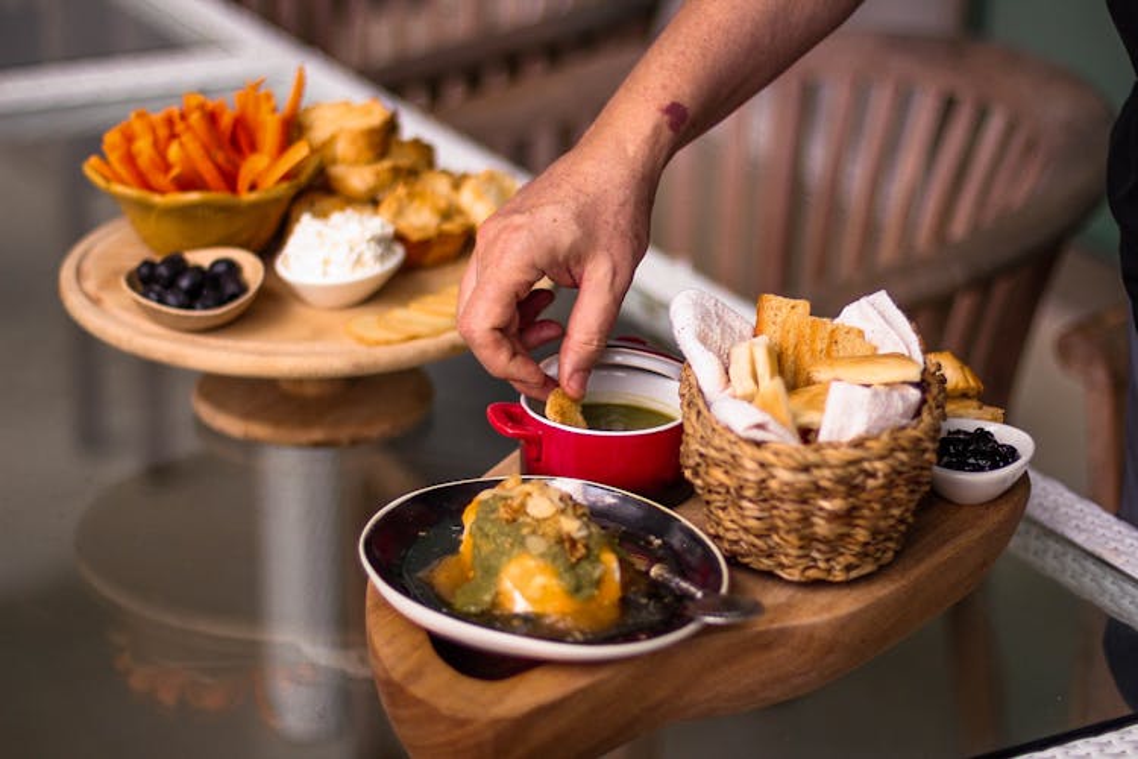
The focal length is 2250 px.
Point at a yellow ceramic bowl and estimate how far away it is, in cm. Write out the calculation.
Pixel: (205, 214)
Edges: (123, 214), (287, 208)
Size in pixels = sqrt((287 - 123)^2 + (214 - 208)^2) = 164 px
Actual size: about 12.4 cm
Depth = focal length * actual size / size in pixels = 2250 * 12.4 / 164 = 170.1 cm
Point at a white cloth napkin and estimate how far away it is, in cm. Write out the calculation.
Pixel: (842, 403)
Edges: (682, 351), (918, 390)
Size in pixels = sqrt((918 - 682)^2 + (390 - 351)^2) = 239 px
Actual size: about 13.8 cm
Depth = focal length * actual size / size in pixels = 2250 * 13.8 / 239 = 129.9 cm
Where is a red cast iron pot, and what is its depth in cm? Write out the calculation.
Pixel: (600, 445)
Edges: (499, 433), (679, 410)
Size in pixels = sqrt((679 - 499)^2 + (433 - 410)^2) = 181 px
Actual size: about 11.1 cm
Depth = focal length * actual size / size in pixels = 2250 * 11.1 / 181 = 138.0 cm
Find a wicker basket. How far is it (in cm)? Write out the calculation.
Pixel: (811, 489)
Edges: (695, 489), (926, 492)
Size in pixels = sqrt((926 - 695)^2 + (492 - 489)^2) = 231 px
Actual size: about 13.0 cm
Depth = focal length * actual size / size in pixels = 2250 * 13.0 / 231 = 126.6 cm
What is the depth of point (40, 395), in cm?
165.1
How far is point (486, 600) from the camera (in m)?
1.22
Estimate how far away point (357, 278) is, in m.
1.65
